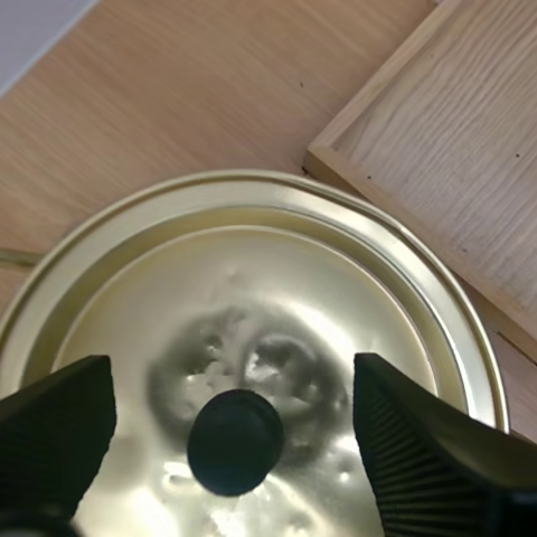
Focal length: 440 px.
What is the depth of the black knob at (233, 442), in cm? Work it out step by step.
Physical span ≈ 2.4 cm
Edge pixels: (198, 413), (269, 471)
Span in pixels = √((269 - 198)² + (471 - 413)²) = 92 px
Depth = focal length × physical span / span in pixels = 440 × 2.4 / 92 = 11.5 cm
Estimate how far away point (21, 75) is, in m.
0.23
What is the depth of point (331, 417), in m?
0.14
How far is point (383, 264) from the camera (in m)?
0.15
